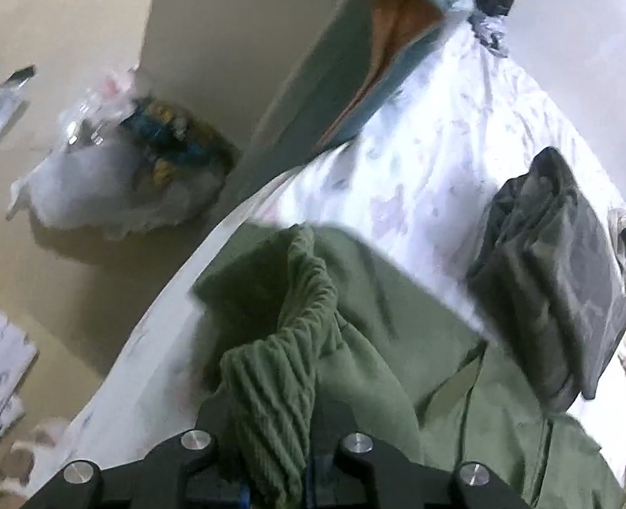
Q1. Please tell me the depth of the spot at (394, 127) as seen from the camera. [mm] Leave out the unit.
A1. 408

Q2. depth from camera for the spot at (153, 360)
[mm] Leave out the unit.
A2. 230

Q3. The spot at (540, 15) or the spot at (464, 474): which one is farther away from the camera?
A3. spot at (540, 15)

